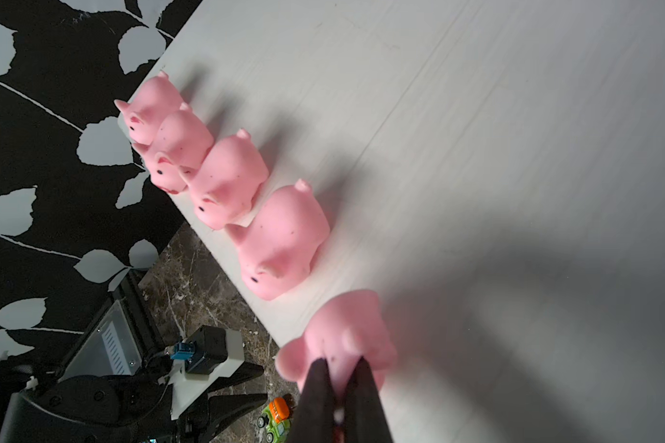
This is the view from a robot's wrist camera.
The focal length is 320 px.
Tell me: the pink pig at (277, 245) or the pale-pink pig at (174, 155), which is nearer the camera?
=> the pink pig
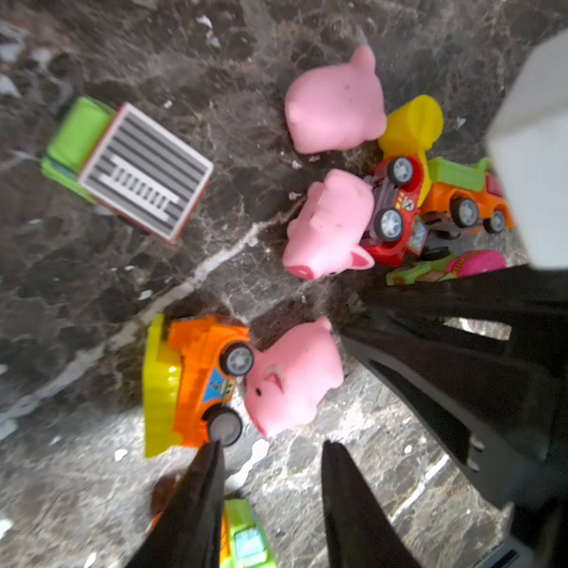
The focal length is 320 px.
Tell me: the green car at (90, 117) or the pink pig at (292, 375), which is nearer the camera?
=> the green car
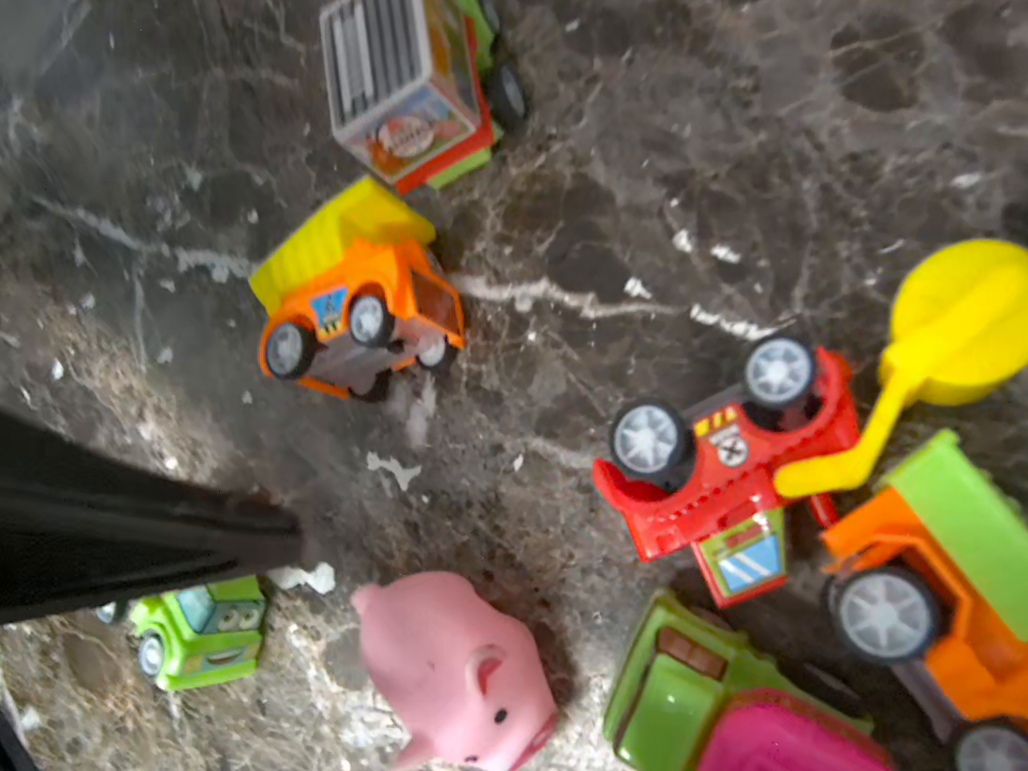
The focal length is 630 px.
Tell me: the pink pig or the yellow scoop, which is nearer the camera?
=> the yellow scoop
